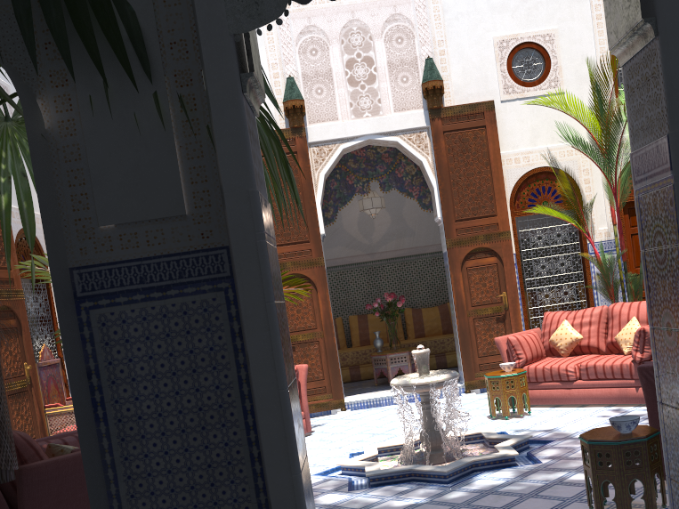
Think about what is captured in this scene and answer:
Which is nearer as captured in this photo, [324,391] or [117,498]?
[117,498]

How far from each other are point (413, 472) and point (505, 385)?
1.53 meters

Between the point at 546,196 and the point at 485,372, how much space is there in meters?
1.65

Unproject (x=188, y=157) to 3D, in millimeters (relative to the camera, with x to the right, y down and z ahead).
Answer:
(-439, -278, 2347)

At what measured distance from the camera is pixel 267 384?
6.63 ft

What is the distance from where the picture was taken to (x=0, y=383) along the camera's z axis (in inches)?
105

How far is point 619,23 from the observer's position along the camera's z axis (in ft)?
7.33

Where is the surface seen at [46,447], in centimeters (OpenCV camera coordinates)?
(-133, 87, 350)

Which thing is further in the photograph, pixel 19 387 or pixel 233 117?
pixel 19 387

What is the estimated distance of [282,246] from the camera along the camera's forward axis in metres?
6.87

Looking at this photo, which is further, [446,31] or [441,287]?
[441,287]

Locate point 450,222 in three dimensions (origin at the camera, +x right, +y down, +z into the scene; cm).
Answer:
(98, -27, 689)

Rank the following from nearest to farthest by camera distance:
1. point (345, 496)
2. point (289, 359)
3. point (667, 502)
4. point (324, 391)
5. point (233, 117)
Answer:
point (233, 117)
point (289, 359)
point (667, 502)
point (345, 496)
point (324, 391)

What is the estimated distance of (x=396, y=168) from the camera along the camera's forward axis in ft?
23.9

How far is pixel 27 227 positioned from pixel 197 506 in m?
2.05

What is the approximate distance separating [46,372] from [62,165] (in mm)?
4077

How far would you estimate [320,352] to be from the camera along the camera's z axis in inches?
269

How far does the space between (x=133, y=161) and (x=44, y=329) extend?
453 cm

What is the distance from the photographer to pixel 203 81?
2360 millimetres

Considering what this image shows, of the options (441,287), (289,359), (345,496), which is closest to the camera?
(289,359)

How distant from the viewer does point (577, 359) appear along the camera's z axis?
221 inches

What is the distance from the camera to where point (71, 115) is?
2362mm

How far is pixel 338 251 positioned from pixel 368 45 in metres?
2.85
